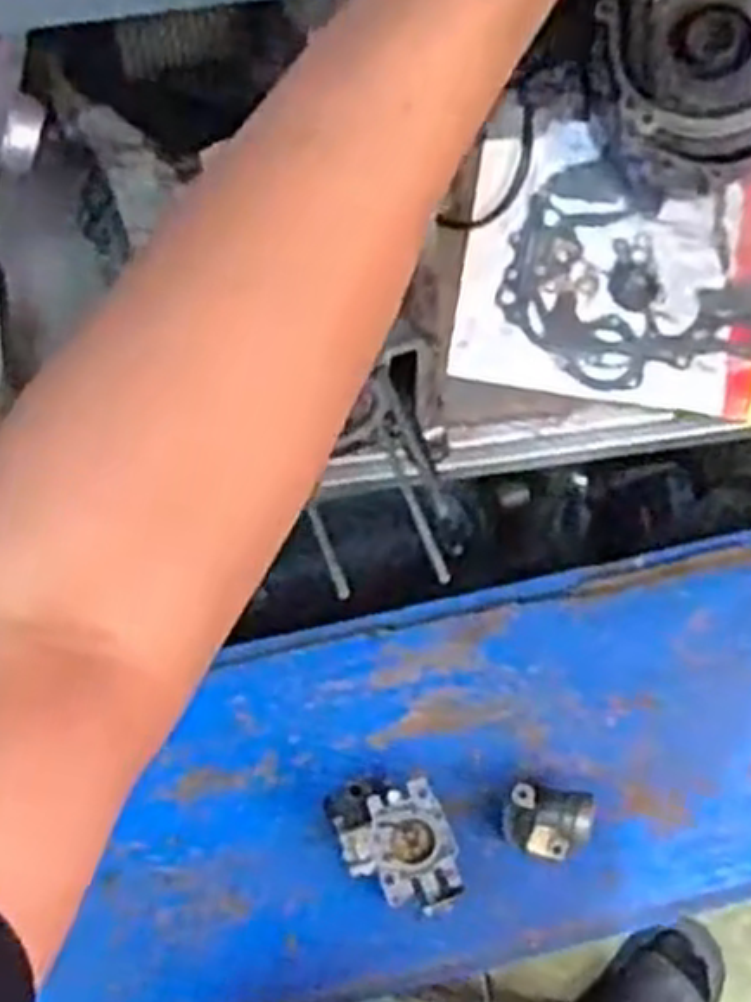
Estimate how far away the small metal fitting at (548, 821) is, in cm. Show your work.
Edges: (502, 821), (594, 821)
Physical size ~ 6.6 cm
Size in the image = 594 - 502 = 92 px
Focal length ~ 1240 px
Distance = focal length * physical size / size in the image = 1240 * 6.6 / 92 = 89.0 cm
